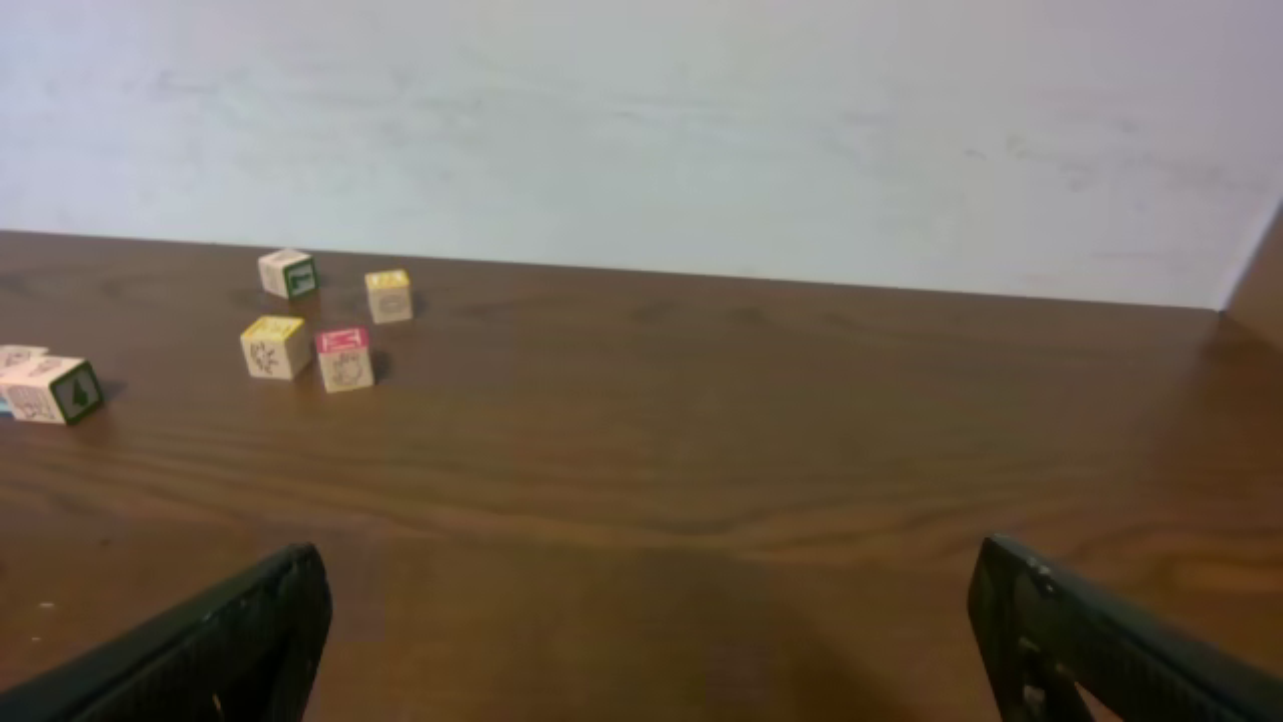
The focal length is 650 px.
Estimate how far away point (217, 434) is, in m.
0.38
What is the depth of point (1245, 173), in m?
0.56
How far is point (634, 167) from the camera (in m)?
0.57
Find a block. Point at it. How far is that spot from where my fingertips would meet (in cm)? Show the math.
Where the fingertips would meet: at (634, 597), depth ~ 9.5 cm
Block: at (273, 343), depth ~ 41.6 cm
Forward = object depth - fingertip depth = 41.6 - 9.5 = 32.1 cm
Right of the fingertips ~ -23.2 cm
Down from the fingertips ~ -4.4 cm
Distance = sqrt(forward**2 + right**2 + down**2) = sqrt(32.1**2 + (-23.2)**2 + (-4.4)**2) = 39.8 cm
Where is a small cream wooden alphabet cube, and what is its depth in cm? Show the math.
Location: (389, 281)
Edge pixels: (386, 271), (393, 320)
Span in the image = sqrt((393 - 386)**2 + (320 - 271)**2) = 49 px
True span ~ 3.8 cm
Distance = focal length * true span / span in the image = 650 * 3.8 / 49 = 50.4 cm
